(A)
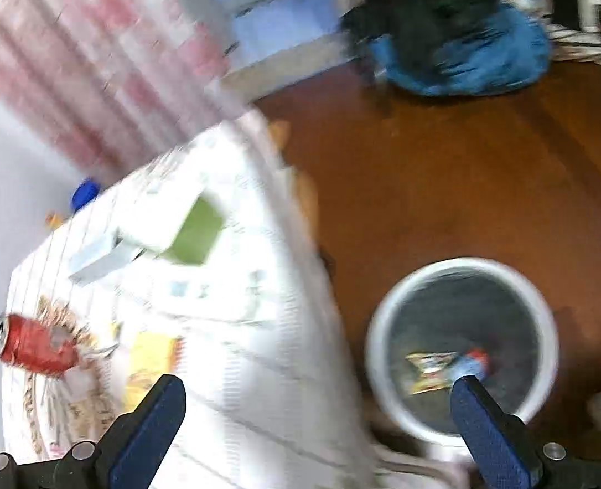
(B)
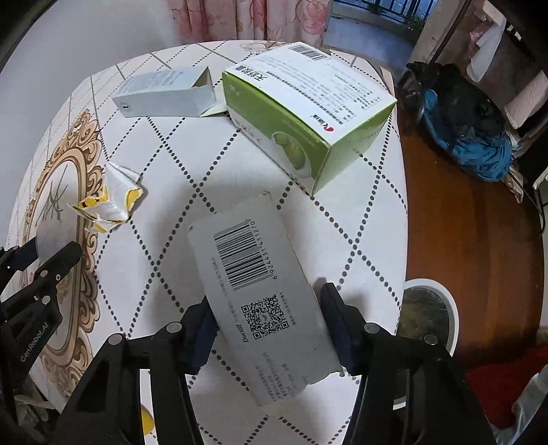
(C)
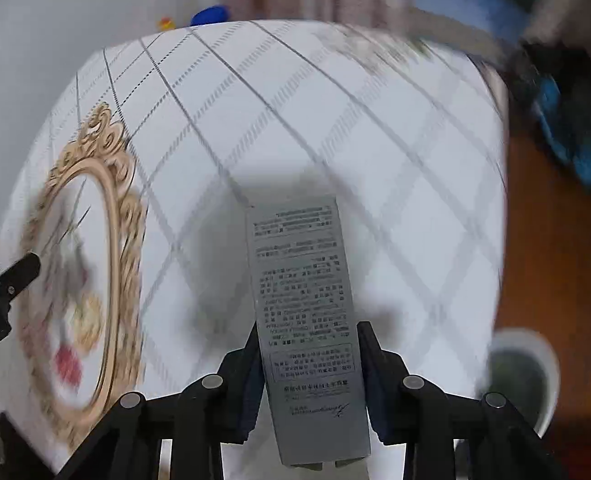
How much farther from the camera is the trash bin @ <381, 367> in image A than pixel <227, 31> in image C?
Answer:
15.6 centimeters
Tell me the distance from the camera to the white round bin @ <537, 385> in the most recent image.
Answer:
around 27.8 centimeters
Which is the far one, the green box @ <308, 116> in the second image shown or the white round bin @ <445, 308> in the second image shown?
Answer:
the white round bin
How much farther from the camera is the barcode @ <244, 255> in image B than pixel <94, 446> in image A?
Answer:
3.2 centimeters
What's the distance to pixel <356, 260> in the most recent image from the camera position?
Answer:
around 17.0 centimeters
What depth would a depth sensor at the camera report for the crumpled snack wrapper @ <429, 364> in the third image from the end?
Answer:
around 51.5 centimeters
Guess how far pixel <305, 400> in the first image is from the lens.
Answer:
around 25.6 centimeters
